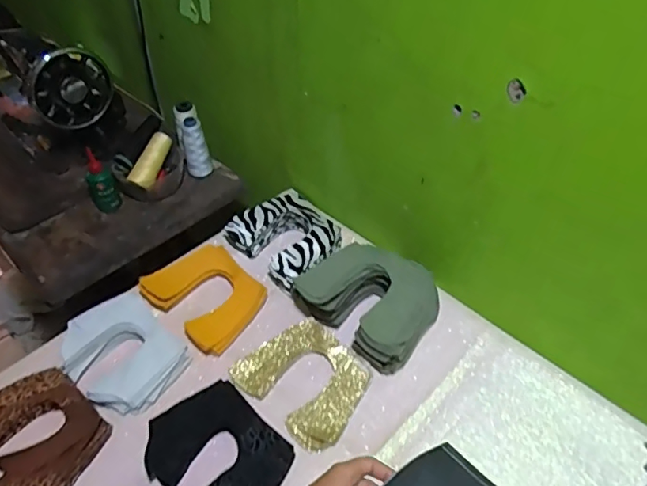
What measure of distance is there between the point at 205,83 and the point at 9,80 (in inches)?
20.63

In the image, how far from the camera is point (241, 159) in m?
1.000

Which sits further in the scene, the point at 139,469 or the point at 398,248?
the point at 398,248

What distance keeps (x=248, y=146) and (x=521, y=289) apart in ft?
1.870

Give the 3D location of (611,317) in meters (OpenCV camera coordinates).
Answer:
(0.326, 0.084, 0.575)

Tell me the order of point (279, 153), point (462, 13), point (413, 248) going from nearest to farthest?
point (462, 13) → point (413, 248) → point (279, 153)

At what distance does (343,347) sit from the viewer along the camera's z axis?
68.7cm

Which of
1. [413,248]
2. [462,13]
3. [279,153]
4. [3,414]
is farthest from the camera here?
[279,153]

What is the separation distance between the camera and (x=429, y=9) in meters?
0.556

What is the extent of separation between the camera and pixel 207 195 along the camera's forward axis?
37.81 inches

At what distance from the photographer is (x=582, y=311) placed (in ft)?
1.956

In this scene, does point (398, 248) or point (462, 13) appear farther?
point (398, 248)

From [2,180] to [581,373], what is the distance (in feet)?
3.428

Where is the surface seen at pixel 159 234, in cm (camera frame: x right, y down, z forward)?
(-28.3, -1.4, 87.3)

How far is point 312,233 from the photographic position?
30.96 inches

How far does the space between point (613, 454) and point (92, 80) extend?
969 millimetres

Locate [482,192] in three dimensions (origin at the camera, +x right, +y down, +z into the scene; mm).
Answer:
(193, -61, 615)

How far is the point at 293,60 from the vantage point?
0.766m

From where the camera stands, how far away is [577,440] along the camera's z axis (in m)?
0.602

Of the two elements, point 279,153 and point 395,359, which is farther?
point 279,153

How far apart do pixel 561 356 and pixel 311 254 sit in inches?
14.43

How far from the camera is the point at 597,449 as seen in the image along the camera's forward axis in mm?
592

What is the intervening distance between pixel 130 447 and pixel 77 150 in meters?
0.586
